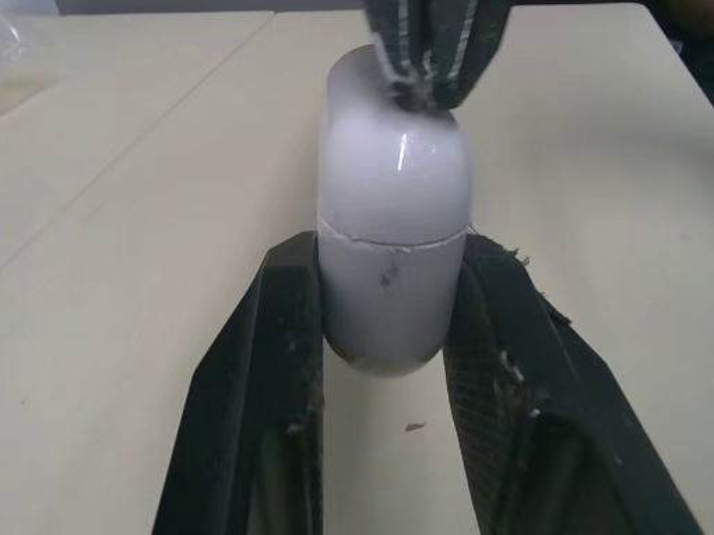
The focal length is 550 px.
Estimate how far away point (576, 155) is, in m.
0.316
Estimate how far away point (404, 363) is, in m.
0.078
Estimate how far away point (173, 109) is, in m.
0.428
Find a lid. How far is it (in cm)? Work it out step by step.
Pixel: (393, 165)
Opposite edges: (323, 142), (467, 149)
Size in the image = sqrt((467 - 323)**2 + (149 - 142)**2) = 144 px
True size ~ 1.8 cm
Depth = focal length * true size / size in the image = 550 * 1.8 / 144 = 6.9 cm
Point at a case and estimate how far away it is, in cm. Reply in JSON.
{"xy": [390, 242], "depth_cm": 6.7}
